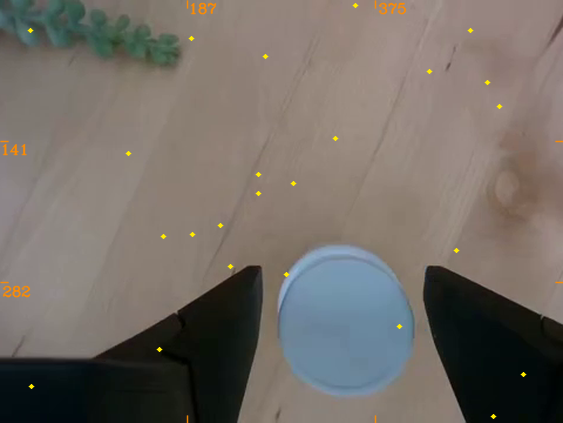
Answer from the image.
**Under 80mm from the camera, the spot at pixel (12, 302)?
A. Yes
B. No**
B. No

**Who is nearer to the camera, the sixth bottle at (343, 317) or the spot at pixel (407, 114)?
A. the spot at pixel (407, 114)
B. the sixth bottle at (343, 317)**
B. the sixth bottle at (343, 317)

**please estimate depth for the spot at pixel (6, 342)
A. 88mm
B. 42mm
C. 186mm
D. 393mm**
C. 186mm

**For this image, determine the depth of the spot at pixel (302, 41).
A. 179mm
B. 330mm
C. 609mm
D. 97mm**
A. 179mm

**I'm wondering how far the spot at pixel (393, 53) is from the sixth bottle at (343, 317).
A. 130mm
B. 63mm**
A. 130mm

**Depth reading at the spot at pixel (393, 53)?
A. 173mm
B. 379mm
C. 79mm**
A. 173mm

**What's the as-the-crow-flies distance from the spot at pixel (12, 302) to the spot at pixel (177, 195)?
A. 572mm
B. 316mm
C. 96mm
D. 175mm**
C. 96mm

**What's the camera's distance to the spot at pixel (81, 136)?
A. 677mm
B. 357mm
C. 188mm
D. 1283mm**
C. 188mm

